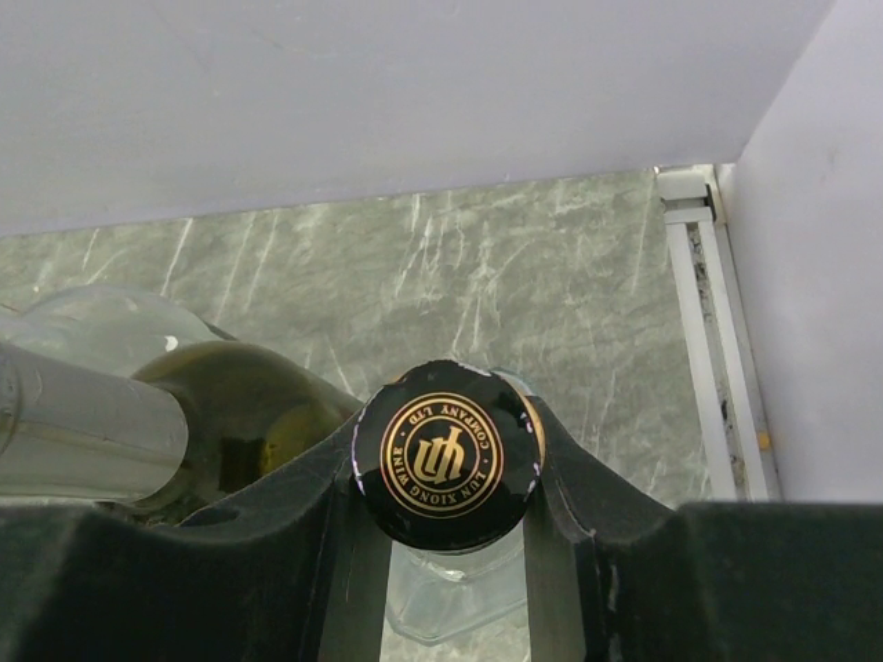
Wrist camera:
**Question:** From this vantage point, how far off is the dark cap @ [446, 442]? No need to be exact. Don't use digits.
**Answer:** ten centimetres

